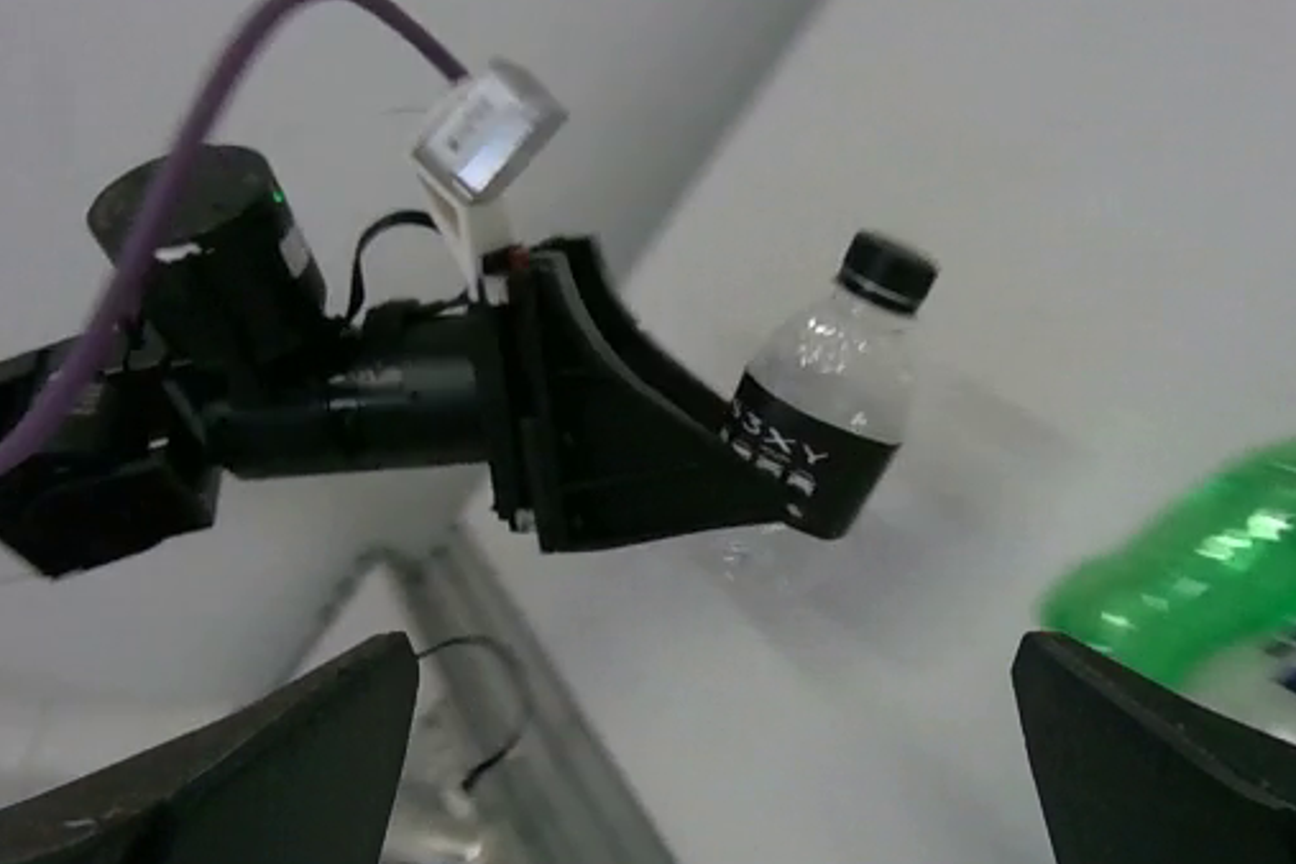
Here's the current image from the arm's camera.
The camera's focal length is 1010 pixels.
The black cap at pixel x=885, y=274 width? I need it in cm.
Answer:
2.2 centimeters
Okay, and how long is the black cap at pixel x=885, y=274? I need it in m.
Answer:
0.032 meters
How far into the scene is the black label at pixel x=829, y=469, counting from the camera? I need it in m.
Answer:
0.358 meters
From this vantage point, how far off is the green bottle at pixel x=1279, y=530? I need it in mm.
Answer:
366 millimeters
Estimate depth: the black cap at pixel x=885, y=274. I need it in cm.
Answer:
34.9 centimeters
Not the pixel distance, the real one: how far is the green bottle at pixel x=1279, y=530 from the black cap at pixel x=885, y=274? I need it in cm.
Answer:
17.3 centimeters
